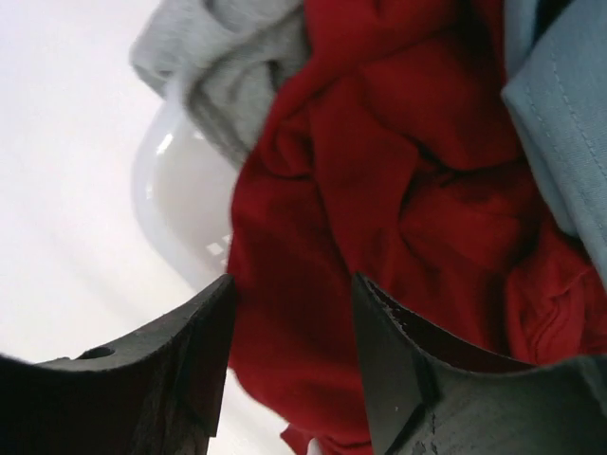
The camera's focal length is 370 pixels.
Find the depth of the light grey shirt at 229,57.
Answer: 140 mm
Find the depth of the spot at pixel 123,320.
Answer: 323 mm
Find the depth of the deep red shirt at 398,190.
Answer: 146 mm
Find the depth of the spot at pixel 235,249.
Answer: 152 mm
